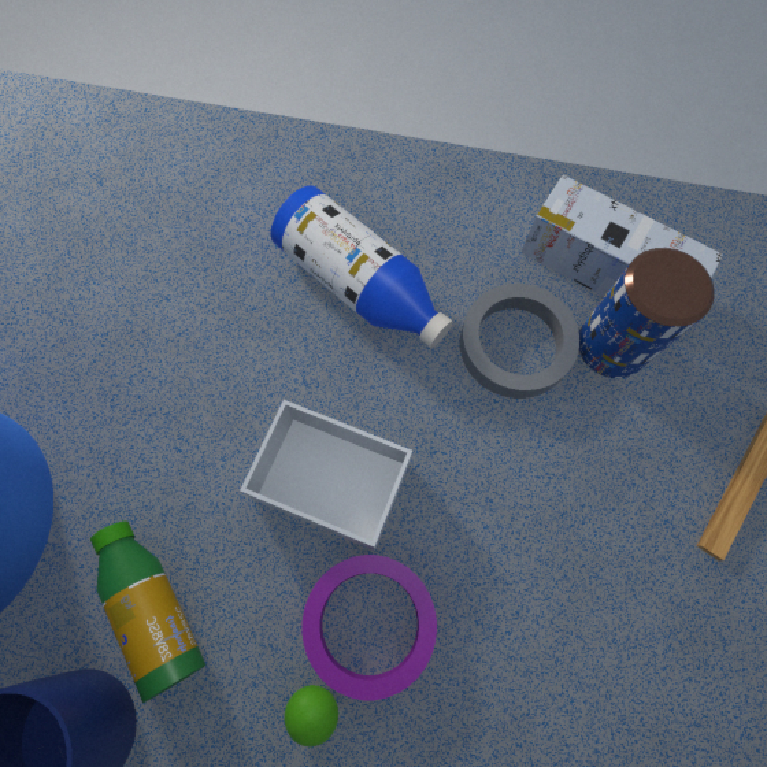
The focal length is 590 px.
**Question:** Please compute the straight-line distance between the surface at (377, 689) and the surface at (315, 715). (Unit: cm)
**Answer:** 4.8

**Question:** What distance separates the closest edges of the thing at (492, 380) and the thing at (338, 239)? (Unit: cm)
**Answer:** 1.1

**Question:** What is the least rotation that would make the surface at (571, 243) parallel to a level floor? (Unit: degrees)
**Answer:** 89

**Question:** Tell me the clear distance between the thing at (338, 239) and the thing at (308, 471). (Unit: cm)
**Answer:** 9.6

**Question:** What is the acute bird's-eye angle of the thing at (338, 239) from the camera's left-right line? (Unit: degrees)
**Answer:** 42

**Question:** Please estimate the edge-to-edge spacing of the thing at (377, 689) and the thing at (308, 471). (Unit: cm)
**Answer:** 0.4

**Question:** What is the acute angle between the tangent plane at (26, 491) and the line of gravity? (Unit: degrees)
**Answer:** 1

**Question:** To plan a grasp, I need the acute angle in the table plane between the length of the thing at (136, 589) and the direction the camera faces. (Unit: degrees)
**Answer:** 31

